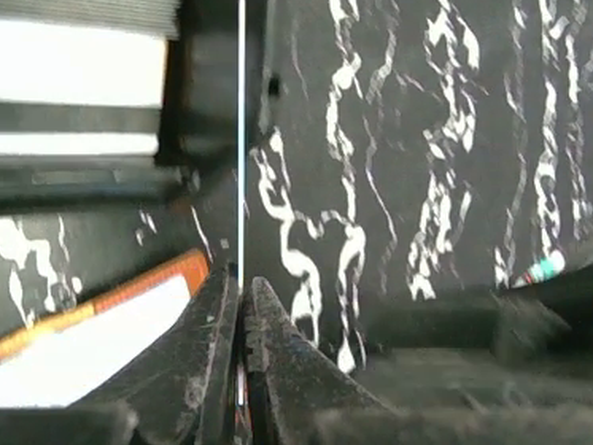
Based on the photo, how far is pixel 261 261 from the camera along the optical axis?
36.5 centimetres

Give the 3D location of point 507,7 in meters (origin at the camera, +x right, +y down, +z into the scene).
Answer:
(0.140, -0.144, 0.463)

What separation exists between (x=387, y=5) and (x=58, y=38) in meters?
0.210

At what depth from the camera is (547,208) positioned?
22.40 inches

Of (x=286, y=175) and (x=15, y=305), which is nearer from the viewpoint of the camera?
(x=15, y=305)

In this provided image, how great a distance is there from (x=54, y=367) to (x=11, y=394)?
20mm

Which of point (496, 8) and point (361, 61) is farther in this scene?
point (496, 8)

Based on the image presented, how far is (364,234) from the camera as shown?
41.7 centimetres

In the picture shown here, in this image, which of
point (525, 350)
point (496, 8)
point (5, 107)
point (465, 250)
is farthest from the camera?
point (465, 250)

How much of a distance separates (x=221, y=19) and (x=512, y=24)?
0.288 metres

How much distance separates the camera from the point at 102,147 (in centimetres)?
25.4

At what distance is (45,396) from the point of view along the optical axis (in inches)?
11.04

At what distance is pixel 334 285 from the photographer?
1.343 feet

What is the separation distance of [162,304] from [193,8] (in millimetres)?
136

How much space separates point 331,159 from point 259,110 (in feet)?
0.470

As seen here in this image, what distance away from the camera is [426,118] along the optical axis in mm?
431

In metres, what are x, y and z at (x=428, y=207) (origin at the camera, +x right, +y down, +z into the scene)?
(0.085, -0.010, 0.455)

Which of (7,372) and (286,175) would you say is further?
(286,175)

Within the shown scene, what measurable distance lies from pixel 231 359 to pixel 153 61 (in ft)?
0.599

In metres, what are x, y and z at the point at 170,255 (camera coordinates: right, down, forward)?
(-0.060, 0.015, 0.323)

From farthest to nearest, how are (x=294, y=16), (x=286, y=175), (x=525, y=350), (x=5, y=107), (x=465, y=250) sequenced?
(x=465, y=250) → (x=286, y=175) → (x=294, y=16) → (x=525, y=350) → (x=5, y=107)

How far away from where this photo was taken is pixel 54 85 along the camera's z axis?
23.5 centimetres

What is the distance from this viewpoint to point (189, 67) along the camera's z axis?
26.0 cm
